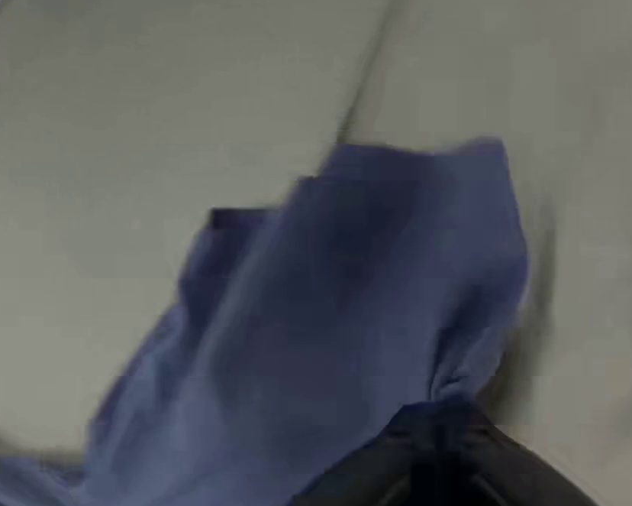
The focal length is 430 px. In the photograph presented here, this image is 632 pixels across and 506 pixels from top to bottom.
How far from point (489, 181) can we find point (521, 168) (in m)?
0.014

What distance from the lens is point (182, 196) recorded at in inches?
8.29

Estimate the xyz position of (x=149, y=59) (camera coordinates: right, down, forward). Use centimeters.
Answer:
(-12.6, -13.3, 28.3)

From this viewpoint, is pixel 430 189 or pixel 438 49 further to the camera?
pixel 438 49

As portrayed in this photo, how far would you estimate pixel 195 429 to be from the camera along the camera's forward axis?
15.7 centimetres

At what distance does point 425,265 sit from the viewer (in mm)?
145

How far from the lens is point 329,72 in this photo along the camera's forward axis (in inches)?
8.15

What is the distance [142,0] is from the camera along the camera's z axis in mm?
346

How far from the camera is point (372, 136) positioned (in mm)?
181

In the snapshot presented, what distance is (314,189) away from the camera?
0.568ft

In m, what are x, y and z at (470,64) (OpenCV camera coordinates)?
(0.068, -0.087, 0.178)

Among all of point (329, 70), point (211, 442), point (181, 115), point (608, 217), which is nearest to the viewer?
point (608, 217)

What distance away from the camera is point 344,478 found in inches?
3.08

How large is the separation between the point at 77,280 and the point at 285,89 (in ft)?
0.494

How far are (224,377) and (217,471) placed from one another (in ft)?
0.116

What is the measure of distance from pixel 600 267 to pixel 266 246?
124 millimetres

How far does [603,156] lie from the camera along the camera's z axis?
0.456 ft

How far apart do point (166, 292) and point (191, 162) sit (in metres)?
0.068

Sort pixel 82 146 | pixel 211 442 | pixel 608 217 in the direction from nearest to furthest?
pixel 608 217
pixel 211 442
pixel 82 146

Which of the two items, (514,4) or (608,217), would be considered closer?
(608,217)

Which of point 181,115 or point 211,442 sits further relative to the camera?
point 181,115

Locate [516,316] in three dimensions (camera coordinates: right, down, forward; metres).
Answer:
(0.066, 0.022, 0.132)

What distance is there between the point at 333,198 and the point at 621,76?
0.459 feet
